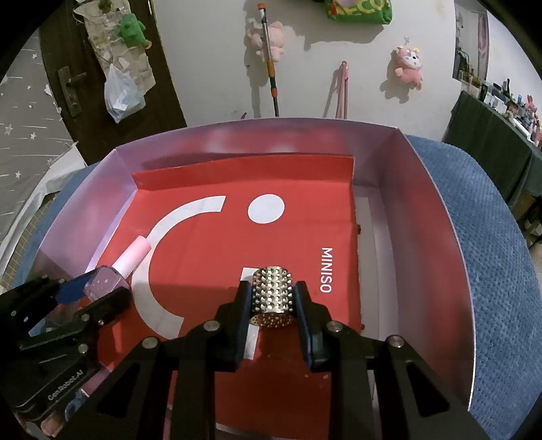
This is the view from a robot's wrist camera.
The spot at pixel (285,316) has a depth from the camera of 106 millimeters.
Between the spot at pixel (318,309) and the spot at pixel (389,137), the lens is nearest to the spot at pixel (318,309).
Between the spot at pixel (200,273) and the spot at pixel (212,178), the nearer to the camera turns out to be the spot at pixel (200,273).
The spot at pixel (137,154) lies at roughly 199 millimeters from the camera.
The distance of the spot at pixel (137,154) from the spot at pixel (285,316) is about 240 millimeters.
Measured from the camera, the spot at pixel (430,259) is 87 millimeters away.
